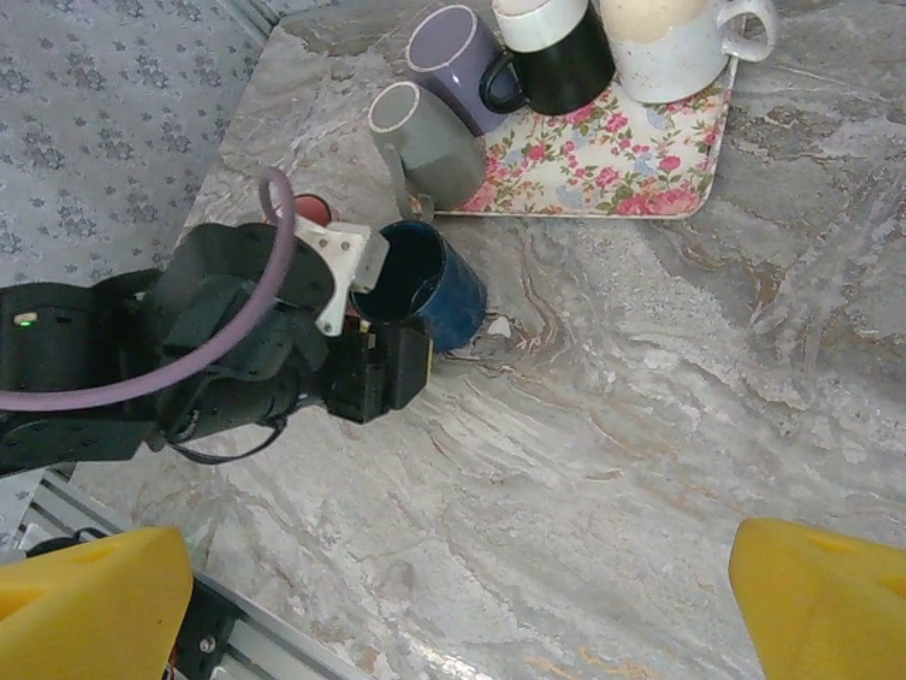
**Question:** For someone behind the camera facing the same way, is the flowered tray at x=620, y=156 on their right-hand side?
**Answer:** yes

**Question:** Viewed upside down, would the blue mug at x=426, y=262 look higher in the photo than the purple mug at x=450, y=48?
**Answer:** yes

